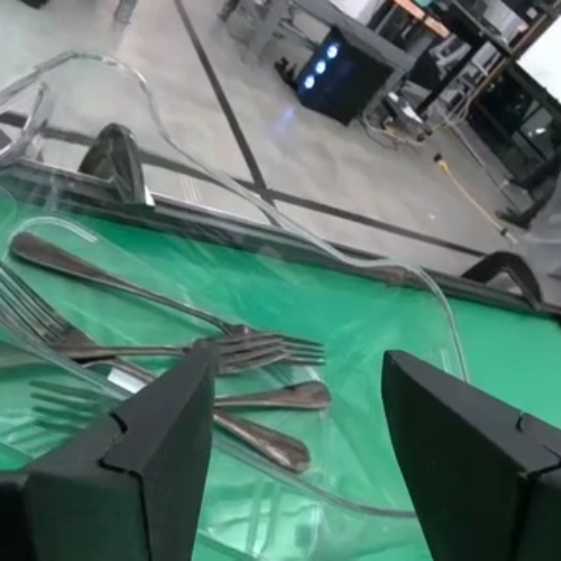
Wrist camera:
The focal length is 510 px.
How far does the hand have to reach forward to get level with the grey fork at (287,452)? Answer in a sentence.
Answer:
The fingertips would come level with the grey fork at (287,452) after a forward move of 147 millimetres.
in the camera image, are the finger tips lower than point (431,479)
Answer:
No.
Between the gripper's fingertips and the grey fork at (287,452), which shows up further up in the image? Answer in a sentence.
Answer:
In the image, the gripper's fingertips appear further up.
